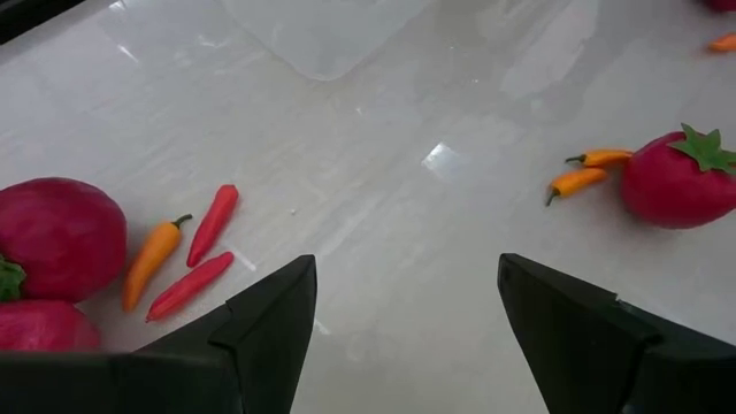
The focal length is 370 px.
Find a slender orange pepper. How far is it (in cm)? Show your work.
Location: (165, 237)
Edges: (122, 298), (178, 218)
Apparent size = √((178 − 122)² + (298 − 218)²) = 98 px
Physical size ≈ 5.6 cm
Depth = focal length × physical size / apparent size = 370 × 5.6 / 98 = 21.1 cm
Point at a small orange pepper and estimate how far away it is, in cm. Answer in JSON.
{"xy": [599, 156], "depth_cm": 28.6}
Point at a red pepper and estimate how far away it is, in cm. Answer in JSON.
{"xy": [182, 291], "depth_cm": 21.7}
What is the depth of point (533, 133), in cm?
30.2
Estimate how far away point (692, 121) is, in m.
0.329
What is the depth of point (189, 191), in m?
0.248
